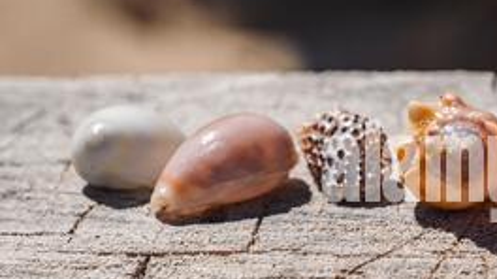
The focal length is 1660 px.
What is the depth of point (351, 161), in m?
0.34
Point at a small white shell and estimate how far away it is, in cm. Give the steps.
Location: (125, 147)
Edges: (72, 157), (183, 136)
Span in pixels = √((183 − 72)² + (157 − 136)²) = 113 px
Physical span ≈ 2.4 cm
Depth = focal length × physical span ÷ span in pixels = 1660 × 2.4 ÷ 113 = 35.3 cm
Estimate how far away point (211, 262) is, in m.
0.31
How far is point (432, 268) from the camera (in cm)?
30.7
